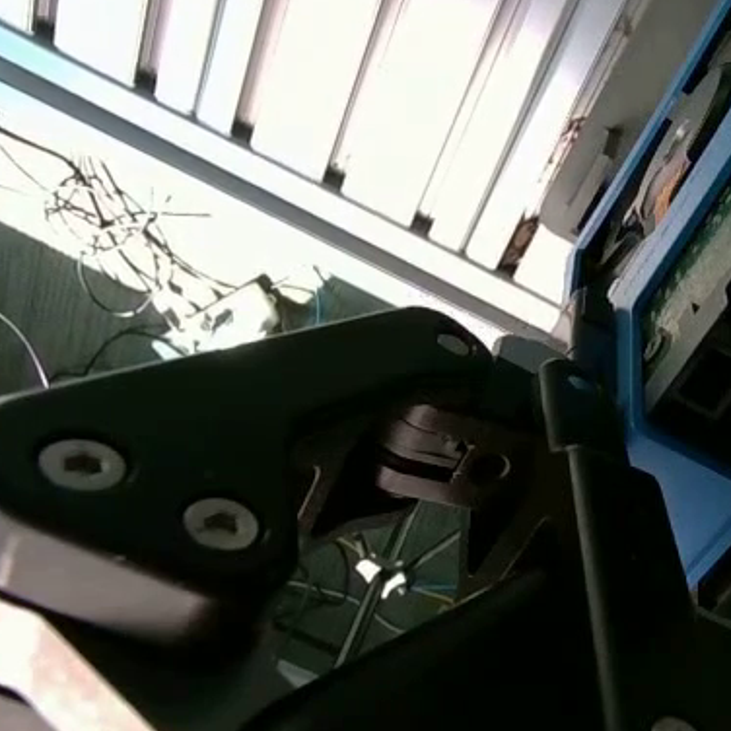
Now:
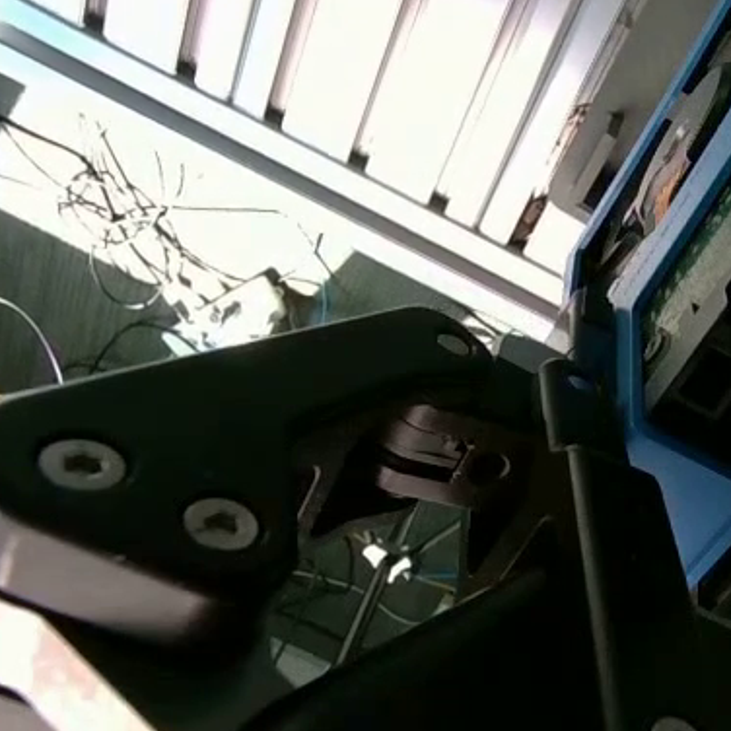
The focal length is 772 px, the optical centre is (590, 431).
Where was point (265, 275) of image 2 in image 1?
[257, 282]
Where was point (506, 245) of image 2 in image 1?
[495, 270]
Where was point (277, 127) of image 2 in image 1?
[245, 143]
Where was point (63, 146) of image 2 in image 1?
[49, 151]
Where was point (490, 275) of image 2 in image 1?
[478, 301]
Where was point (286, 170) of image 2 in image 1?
[255, 189]
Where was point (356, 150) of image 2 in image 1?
[332, 168]
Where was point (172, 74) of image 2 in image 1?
[130, 87]
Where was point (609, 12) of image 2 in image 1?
[606, 18]
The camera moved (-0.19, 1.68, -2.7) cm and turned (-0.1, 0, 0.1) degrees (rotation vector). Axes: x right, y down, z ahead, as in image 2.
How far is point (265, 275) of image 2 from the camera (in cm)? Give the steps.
In image 1: (257, 282)
Lens distortion: small
With the camera's turn undone = (257, 282) rotated by (0.1, 0, -0.1) degrees = (257, 281)
Shift in x = 257 - 265 = -8 px, too small to triangulate
Depth by eye ≈ 129.5 cm
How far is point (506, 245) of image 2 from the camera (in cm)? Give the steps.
In image 1: (495, 270)
Lens distortion: small
With the camera's turn undone = (495, 270) rotated by (0.1, 0, -0.1) degrees = (495, 269)
Shift in y = 269 - 245 = 24 px
Pixels from centre = 269 - 431 = -162 px
Depth = (focal length * move down - pixels from centre * move ahead) / shift = (772 * 1.68 - (-162) * (-2.7)) / 24 = (1296.96 - 437.4) / 24 = 859.56 / 24 = 35.8 cm
